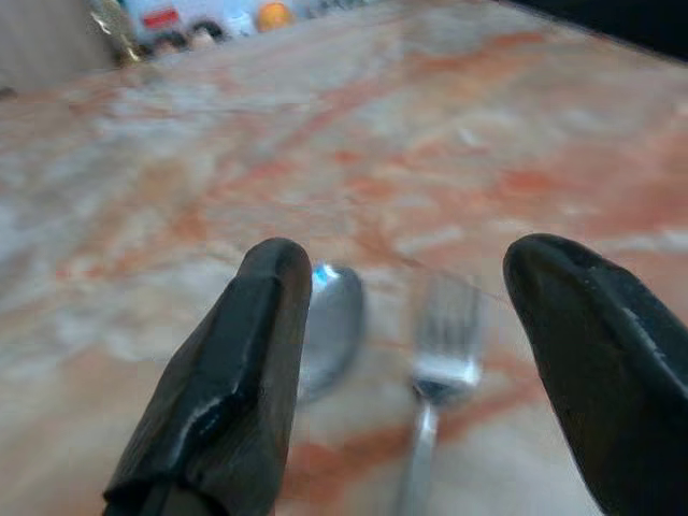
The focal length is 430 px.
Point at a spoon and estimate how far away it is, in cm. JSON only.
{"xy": [328, 328], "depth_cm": 17.7}
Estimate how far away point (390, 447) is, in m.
0.149
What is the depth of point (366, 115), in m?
0.371
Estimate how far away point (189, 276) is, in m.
0.246
